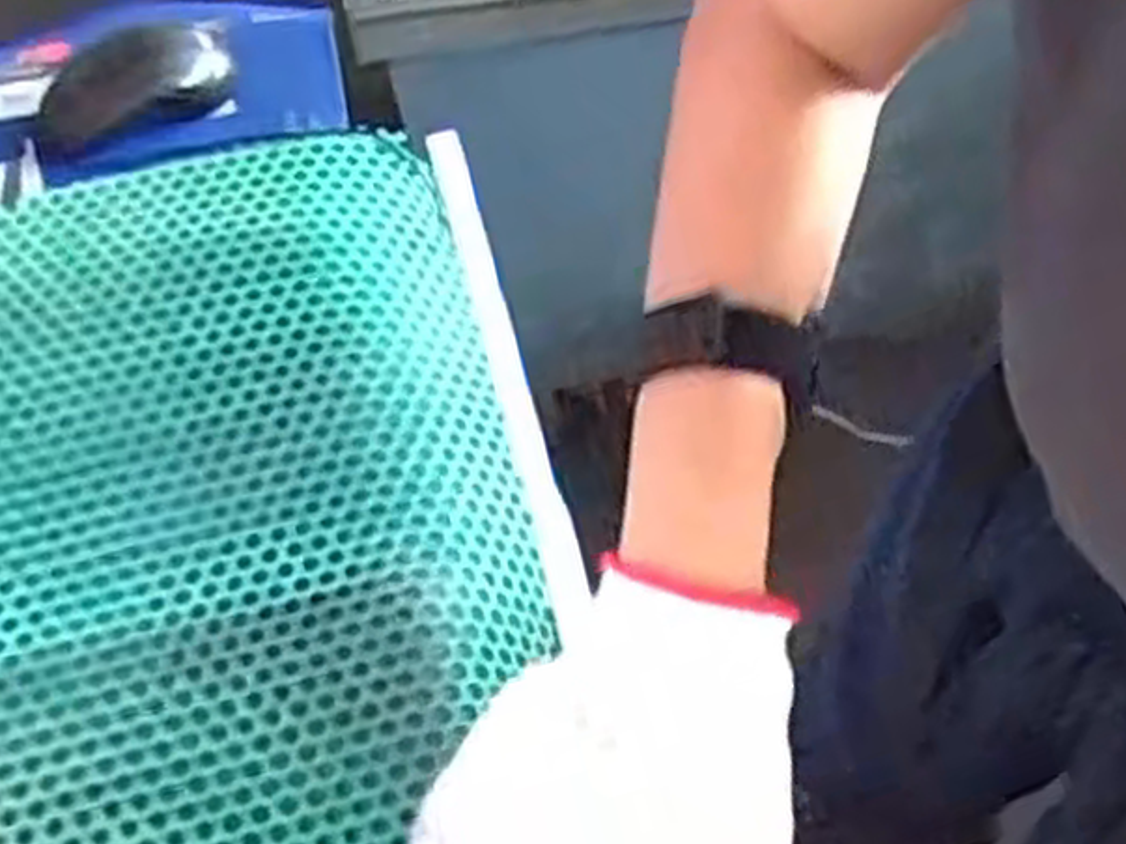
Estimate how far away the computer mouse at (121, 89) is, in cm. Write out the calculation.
Edge pixels: (32, 123), (233, 58)
Actual span ≈ 12.4 cm
Span in pixels = √((233 − 32)² + (123 − 58)²) = 211 px
Focal length ≈ 1420 px
Depth = focal length × actual span / span in pixels = 1420 × 12.4 / 211 = 83.5 cm
